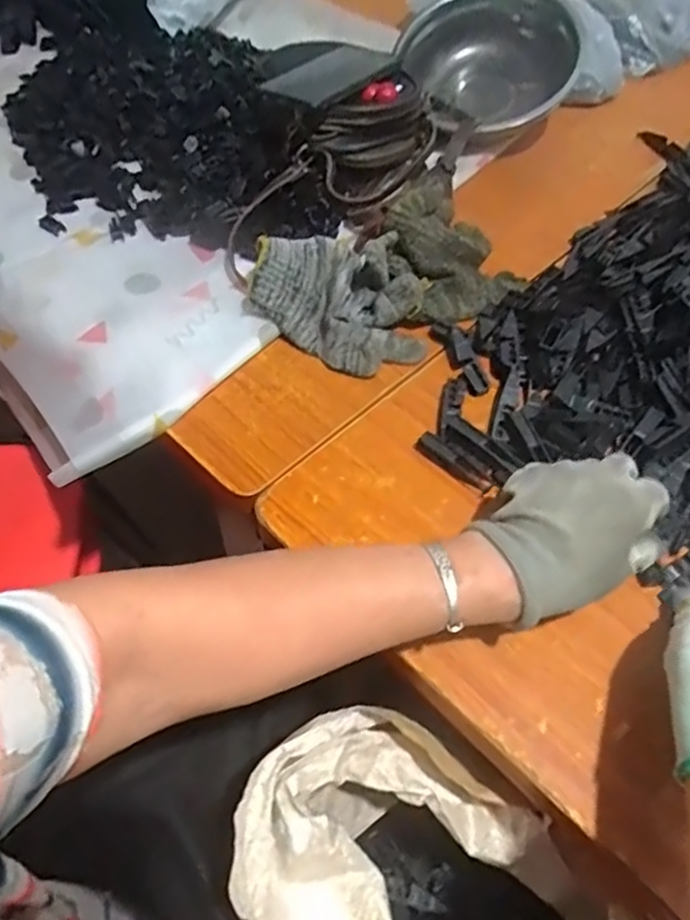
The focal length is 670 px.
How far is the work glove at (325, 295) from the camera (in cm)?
56.9
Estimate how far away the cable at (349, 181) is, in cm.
64.1
